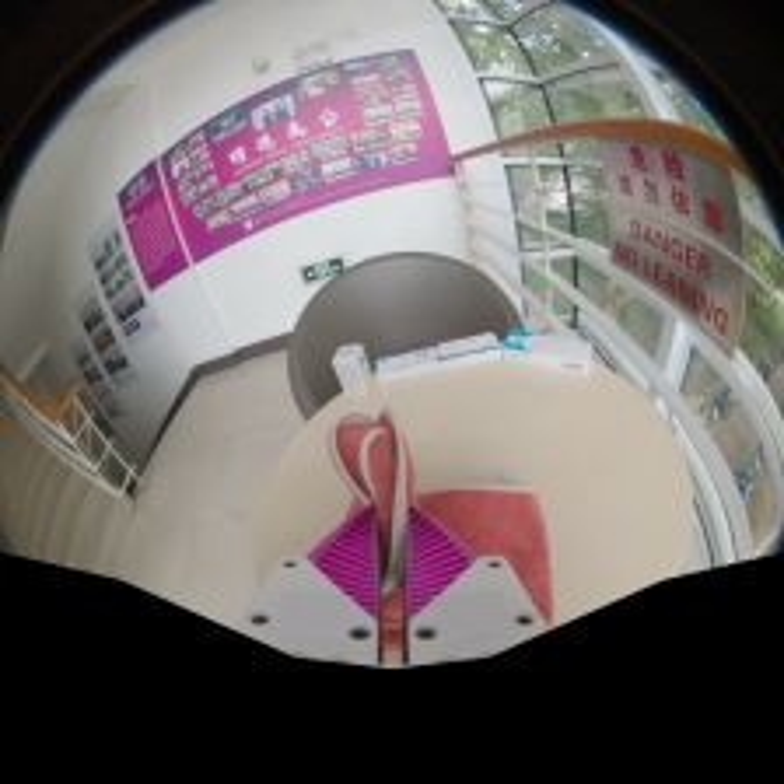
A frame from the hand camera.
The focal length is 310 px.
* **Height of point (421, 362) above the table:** 2cm.
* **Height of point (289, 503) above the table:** 0cm.
